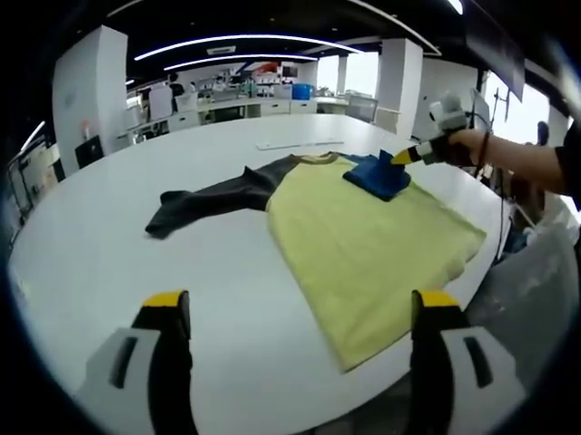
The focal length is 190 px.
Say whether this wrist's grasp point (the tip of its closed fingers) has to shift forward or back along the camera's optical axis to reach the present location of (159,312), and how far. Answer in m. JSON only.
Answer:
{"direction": "back", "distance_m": 0.056}

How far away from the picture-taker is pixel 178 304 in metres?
0.078

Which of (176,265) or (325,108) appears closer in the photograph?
(176,265)

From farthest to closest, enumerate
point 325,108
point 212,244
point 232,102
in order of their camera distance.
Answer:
point 325,108
point 232,102
point 212,244

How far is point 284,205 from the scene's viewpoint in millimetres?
309

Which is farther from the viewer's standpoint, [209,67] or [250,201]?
[209,67]

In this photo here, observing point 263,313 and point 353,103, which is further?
point 353,103

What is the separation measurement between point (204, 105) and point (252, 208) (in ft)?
8.927

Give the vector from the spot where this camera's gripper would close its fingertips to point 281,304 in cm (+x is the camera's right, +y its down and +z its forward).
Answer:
(-1.4, 4.3, 5.5)

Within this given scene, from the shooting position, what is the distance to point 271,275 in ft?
0.680

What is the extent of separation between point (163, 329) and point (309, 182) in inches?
13.54

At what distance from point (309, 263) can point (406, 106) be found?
4.761 meters

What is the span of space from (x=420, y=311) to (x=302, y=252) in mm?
174

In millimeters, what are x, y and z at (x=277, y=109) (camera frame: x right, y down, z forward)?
(-275, -1355, 2234)

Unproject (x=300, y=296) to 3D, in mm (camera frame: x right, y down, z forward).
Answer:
(3, 88, 188)

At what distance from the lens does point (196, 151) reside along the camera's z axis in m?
0.539

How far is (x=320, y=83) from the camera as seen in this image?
583.0 centimetres

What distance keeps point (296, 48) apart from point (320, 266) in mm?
7579

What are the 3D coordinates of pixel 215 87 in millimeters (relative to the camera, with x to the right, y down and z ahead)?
(-2556, -3875, 4577)

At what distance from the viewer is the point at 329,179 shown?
38.8 cm

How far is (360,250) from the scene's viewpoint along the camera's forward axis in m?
0.239

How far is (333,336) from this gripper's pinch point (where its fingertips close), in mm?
80

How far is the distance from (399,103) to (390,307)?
4.616 m

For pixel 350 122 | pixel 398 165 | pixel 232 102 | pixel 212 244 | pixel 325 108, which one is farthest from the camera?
pixel 325 108

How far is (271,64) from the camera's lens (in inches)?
196.60

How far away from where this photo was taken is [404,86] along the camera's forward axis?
121.20 inches

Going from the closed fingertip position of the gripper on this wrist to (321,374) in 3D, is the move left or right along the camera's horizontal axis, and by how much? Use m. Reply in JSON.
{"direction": "right", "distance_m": 0.023}
